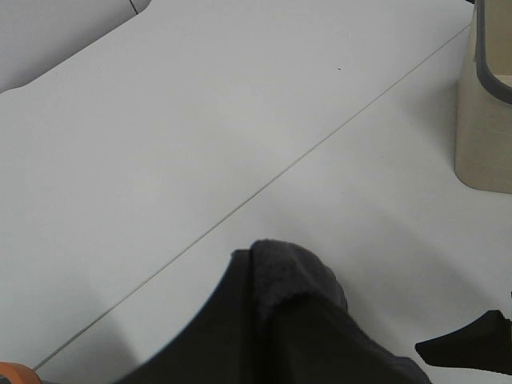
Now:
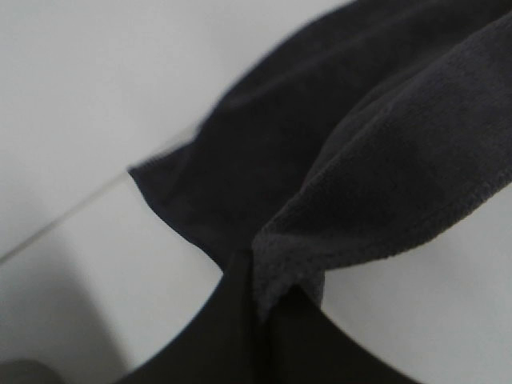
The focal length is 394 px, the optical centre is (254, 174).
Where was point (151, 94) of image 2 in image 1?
[164, 227]
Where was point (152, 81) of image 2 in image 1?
[164, 220]
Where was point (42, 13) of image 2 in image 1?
[99, 182]
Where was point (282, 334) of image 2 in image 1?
on the gripper
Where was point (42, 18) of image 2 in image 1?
[98, 185]
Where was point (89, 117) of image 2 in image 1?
[127, 242]
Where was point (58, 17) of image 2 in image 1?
[108, 185]
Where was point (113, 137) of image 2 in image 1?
[141, 253]
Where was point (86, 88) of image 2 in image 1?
[126, 225]
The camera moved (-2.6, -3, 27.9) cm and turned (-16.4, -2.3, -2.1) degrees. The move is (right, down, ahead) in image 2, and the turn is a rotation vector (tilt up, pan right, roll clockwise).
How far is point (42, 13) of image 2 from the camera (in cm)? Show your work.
Same point in image 1: (99, 182)
Lens distortion: small
Corrected for the turn = (99, 182) rotated by (16.4, 2.3, 2.1) degrees = (114, 62)
Shift in x = 114 − 42 = 72 px
Pixels from centre = 114 − 254 = -140 px
Depth = (focal length × move right − pixels from centre × move ahead) ÷ shift = (394 × (-2.6) − (-140) × 27.9) ÷ 72 = (-1024.4 − (-3906)) ÷ 72 = 2881.6 ÷ 72 = 40.0 cm
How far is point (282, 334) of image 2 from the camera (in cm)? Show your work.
Same point in image 1: it moves with the camera, so can't triangulate
Depth by eye ≈ 7.4 cm
